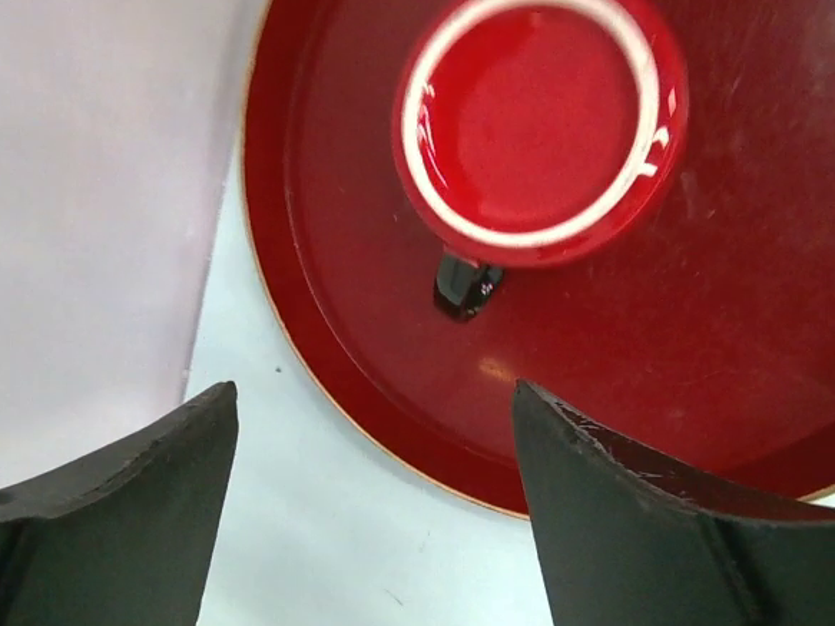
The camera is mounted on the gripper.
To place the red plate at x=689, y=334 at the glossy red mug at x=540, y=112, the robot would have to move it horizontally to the left in the image.
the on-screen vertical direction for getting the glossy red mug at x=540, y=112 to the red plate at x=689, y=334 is down
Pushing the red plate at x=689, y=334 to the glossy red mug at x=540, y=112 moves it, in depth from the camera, closer
